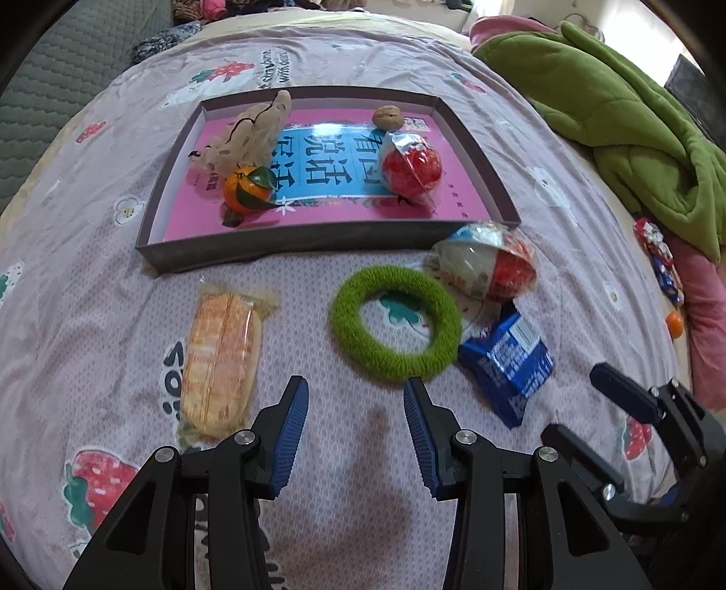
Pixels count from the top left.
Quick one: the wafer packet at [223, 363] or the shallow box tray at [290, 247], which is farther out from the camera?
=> the shallow box tray
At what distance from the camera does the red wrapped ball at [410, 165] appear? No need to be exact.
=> 18 centimeters
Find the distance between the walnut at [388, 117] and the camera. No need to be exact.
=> 24 centimeters
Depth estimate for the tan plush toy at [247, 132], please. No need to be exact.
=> 18 centimeters
